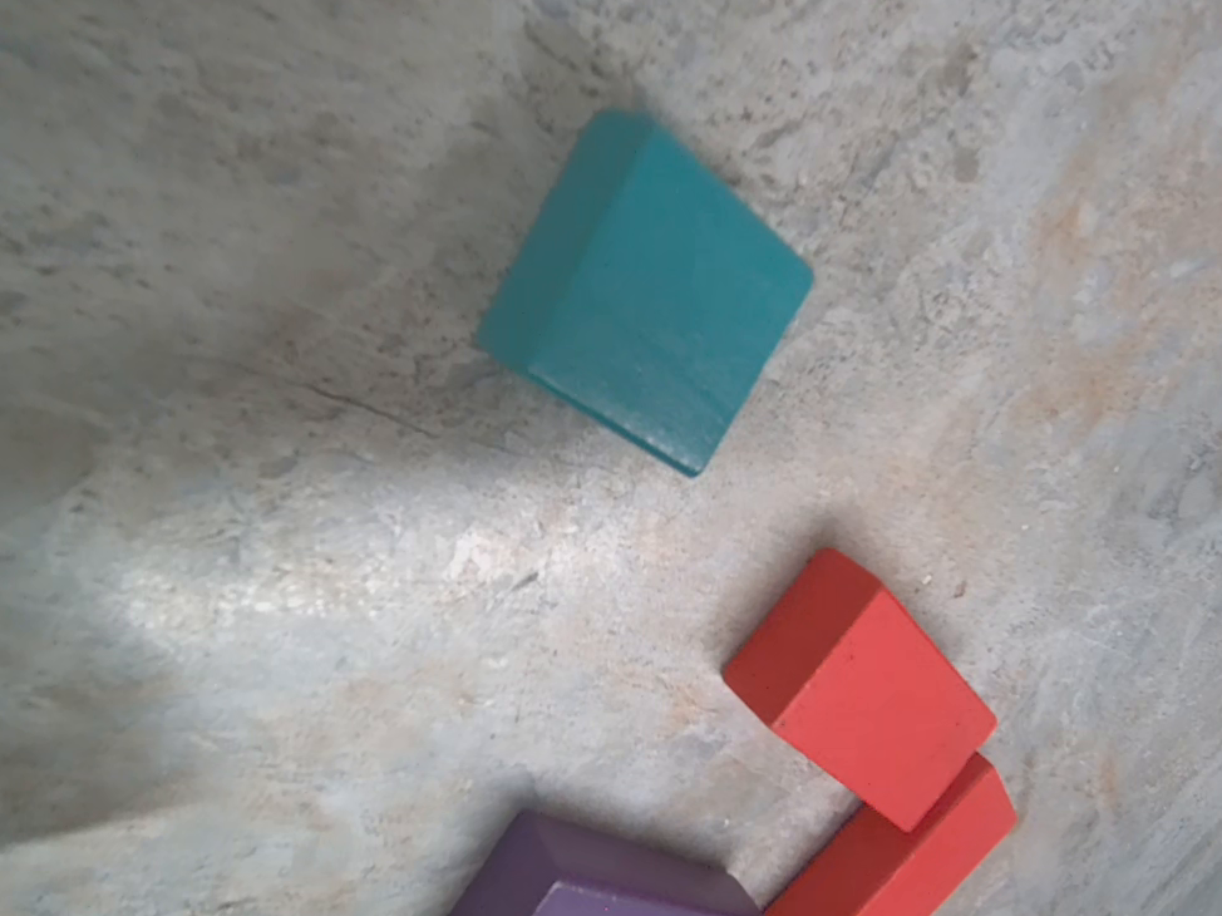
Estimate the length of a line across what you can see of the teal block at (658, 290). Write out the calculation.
Physical size ≈ 3.2 cm
Edge pixels: (537, 217), (769, 356)
Size in the image = √((769 − 537)² + (356 − 217)²) = 270 px
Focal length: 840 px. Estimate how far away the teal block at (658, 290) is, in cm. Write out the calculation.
Distance from the camera = focal length × physical size / size in the image = 840 × 3.2 / 270 = 10.0 cm
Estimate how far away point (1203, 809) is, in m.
0.30
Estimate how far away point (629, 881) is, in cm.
14.0
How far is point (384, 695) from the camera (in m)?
0.12
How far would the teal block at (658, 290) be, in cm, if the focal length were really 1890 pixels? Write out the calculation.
Distance from the camera = focal length × physical size / size in the image = 1890 × 3.2 / 270 = 22.4 cm
